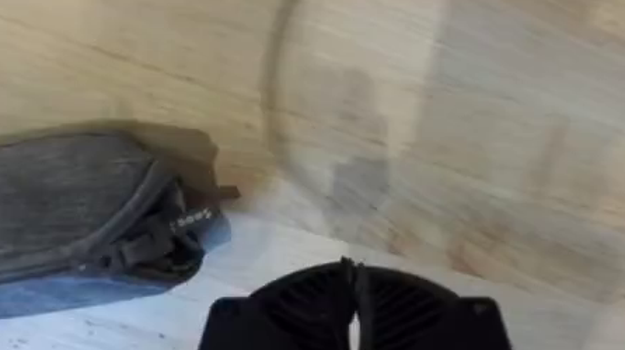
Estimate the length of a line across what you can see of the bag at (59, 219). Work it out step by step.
Physical size ≈ 8.4 cm
Edge pixels: (46, 138), (73, 306)
Size in pixels = √((73 - 46)² + (306 - 138)²) = 170 px
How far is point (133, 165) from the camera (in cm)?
23.1
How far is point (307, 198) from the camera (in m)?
0.268
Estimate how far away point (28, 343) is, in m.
0.325
